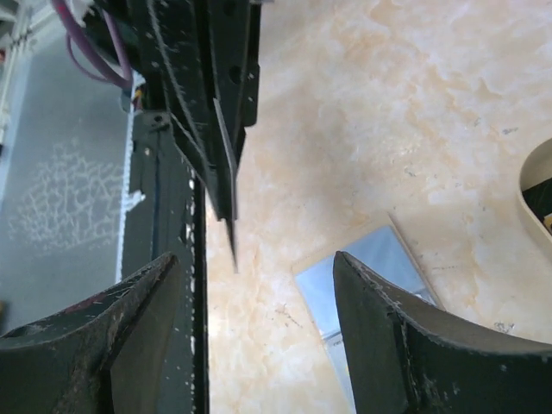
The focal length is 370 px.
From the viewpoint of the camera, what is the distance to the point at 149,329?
106mm

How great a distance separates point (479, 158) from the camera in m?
0.310

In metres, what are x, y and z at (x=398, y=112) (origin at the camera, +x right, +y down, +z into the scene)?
(0.116, -0.090, 0.357)

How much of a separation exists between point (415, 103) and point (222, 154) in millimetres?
224

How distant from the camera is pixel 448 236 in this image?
0.997ft

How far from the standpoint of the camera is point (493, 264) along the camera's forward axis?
0.283 metres

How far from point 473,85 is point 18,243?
69.5 centimetres

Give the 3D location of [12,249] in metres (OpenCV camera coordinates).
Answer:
(-0.450, 0.073, 0.618)

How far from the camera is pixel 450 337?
7.1 cm

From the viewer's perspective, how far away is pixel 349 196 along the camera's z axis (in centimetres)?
35.7

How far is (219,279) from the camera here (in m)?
0.402

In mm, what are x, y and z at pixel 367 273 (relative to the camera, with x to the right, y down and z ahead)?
(29, 21, 119)

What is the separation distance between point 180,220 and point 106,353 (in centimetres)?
38.5

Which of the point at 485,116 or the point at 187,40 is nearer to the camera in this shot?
the point at 187,40

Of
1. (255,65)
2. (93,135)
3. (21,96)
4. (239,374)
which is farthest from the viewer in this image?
(21,96)

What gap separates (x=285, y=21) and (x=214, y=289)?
0.338 m

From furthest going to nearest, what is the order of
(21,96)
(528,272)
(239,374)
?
(21,96) → (239,374) → (528,272)

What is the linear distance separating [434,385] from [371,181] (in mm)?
298

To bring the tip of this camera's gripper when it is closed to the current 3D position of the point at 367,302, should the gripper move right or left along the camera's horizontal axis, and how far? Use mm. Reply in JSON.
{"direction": "right", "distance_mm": 33}

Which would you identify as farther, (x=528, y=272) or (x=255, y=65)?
(x=528, y=272)

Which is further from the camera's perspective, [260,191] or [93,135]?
[93,135]

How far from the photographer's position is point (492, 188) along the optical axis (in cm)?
29.9

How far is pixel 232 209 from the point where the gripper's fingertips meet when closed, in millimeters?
73

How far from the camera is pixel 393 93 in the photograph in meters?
0.365

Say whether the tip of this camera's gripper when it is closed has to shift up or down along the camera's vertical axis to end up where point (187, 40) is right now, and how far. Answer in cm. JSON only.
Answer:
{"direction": "up", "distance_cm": 10.8}

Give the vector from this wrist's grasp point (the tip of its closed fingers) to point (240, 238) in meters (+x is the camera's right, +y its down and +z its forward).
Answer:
(-0.031, 0.013, 0.256)

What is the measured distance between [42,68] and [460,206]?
2.784ft
